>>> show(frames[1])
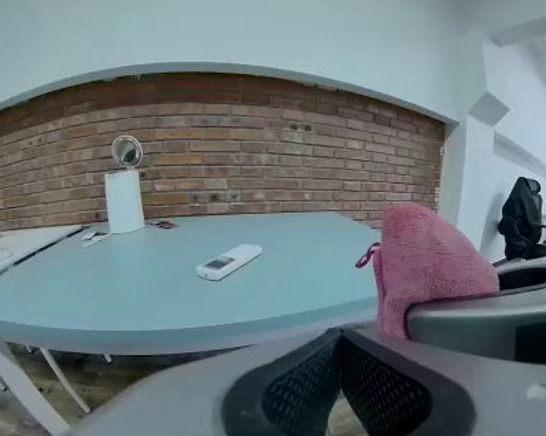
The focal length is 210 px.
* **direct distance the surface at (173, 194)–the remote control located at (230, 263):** 0.72 meters.
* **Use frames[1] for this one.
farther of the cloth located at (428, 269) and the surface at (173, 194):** The surface at (173, 194).
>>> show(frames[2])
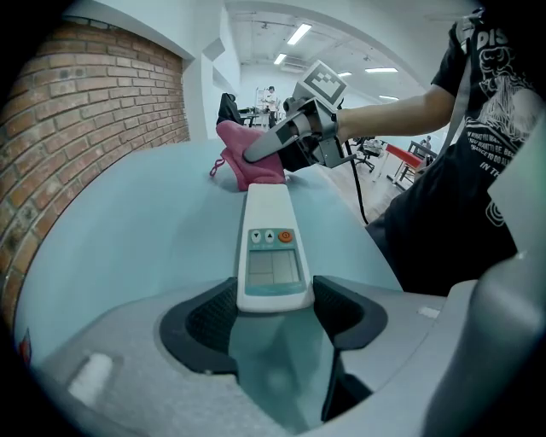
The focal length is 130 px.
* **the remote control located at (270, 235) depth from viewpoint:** 0.13 meters.
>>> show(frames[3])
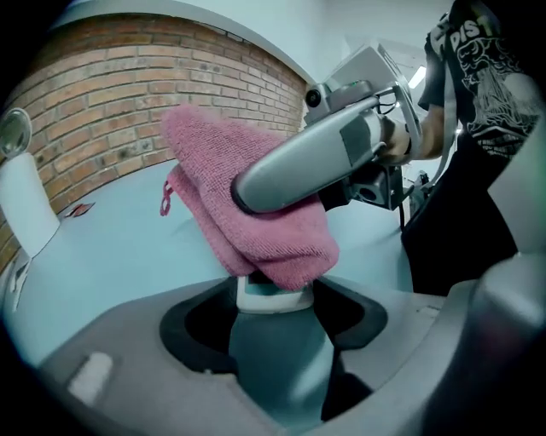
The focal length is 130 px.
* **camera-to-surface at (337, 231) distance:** 0.17 meters.
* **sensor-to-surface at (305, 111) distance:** 1.17 meters.
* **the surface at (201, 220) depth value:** 0.08 meters.
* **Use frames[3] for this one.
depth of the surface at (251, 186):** 0.07 meters.
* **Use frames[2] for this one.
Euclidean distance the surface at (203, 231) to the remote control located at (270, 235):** 0.07 meters.
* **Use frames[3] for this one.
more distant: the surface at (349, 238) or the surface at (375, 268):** The surface at (349, 238).
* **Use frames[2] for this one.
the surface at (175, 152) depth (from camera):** 0.34 meters.
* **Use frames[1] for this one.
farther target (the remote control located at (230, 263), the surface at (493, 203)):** The surface at (493, 203).
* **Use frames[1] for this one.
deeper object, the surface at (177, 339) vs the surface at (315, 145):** The surface at (315, 145).
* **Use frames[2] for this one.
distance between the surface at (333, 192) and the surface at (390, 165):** 3.22 meters.
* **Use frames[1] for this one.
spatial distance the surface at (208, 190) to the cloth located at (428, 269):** 1.02 meters.
